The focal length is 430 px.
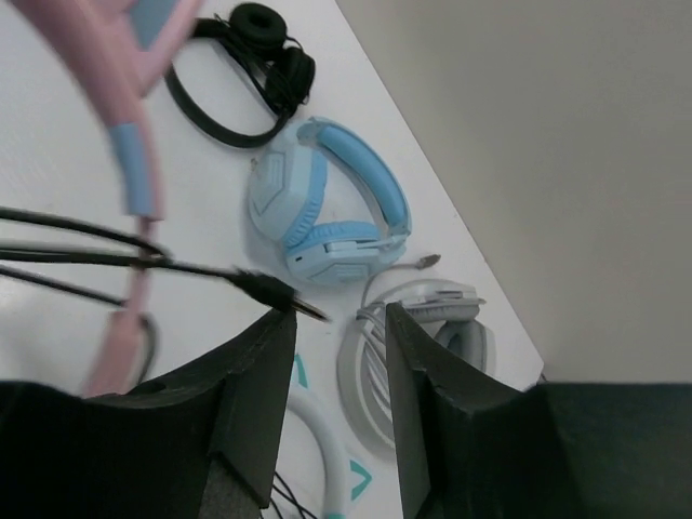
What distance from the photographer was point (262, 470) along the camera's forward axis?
0.097 m

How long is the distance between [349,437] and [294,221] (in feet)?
0.830

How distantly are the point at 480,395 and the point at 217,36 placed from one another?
0.527 m

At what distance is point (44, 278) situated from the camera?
1.071 feet

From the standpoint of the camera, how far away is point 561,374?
770 mm

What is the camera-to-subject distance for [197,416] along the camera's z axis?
0.198 ft

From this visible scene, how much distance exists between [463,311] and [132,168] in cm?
46.2

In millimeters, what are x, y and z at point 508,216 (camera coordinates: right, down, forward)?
(243, -63, 672)

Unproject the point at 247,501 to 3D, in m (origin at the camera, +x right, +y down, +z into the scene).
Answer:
(-0.022, 0.050, 0.085)

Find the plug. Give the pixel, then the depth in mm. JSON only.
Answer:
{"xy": [276, 292], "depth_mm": 127}

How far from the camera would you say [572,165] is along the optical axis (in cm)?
57.6

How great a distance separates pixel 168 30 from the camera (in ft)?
0.337

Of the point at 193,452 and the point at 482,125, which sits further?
the point at 482,125

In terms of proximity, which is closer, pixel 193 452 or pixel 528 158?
pixel 193 452

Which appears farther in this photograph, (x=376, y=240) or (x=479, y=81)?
(x=479, y=81)

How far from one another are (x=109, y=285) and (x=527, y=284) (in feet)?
2.014

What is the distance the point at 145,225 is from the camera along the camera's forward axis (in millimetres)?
106

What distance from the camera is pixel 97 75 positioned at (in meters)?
0.093
